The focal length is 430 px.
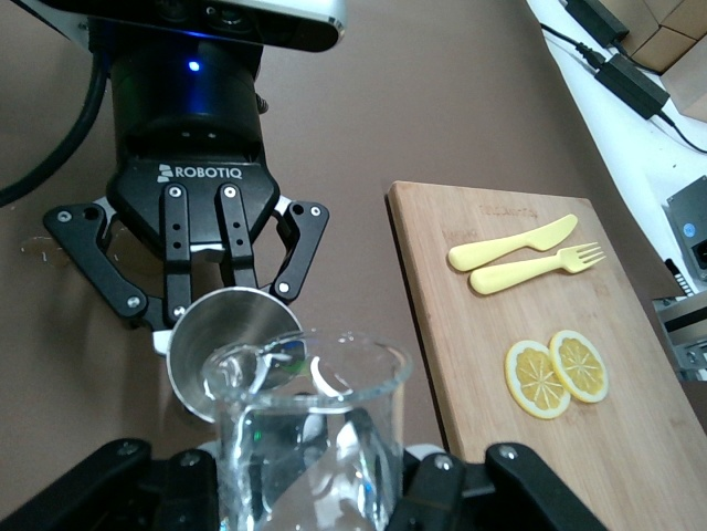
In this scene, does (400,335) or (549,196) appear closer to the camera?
(400,335)

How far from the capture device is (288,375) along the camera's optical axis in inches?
6.46

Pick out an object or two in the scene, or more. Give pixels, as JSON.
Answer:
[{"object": "glass cup", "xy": [310, 431]}]

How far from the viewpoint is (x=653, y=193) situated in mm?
557

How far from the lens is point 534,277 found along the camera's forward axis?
36.9cm

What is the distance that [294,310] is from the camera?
1.008 feet

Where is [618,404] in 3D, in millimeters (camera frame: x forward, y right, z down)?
(343, 212, 111)

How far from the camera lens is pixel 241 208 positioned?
208mm

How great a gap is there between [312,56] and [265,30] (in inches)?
11.77

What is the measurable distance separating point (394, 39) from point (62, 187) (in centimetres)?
40.1

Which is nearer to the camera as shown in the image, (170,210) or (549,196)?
(170,210)

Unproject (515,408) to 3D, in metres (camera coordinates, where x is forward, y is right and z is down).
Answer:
(0.308, 0.115, 0.102)

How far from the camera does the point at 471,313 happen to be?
335 millimetres

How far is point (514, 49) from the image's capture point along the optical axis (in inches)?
23.87

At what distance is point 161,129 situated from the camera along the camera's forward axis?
0.193 m

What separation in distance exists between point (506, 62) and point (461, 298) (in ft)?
1.332

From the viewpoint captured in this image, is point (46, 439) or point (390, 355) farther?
point (46, 439)

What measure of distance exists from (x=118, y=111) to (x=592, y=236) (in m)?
0.425
